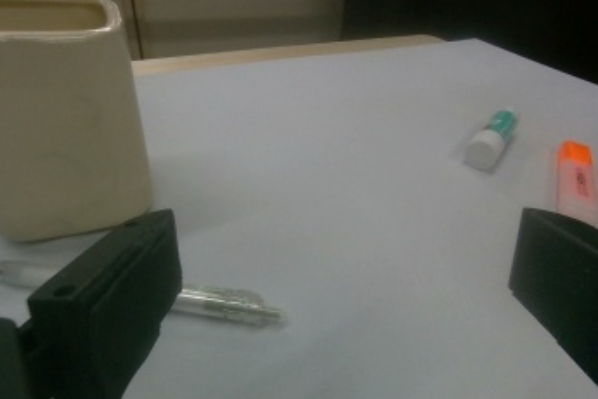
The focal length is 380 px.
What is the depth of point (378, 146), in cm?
32.5
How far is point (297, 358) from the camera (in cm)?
16.9
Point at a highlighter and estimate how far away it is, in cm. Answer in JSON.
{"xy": [578, 191], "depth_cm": 27.8}
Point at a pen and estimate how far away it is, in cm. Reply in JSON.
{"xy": [238, 306], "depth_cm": 18.4}
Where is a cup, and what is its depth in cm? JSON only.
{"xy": [44, 144], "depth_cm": 17.0}
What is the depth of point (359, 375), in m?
0.166
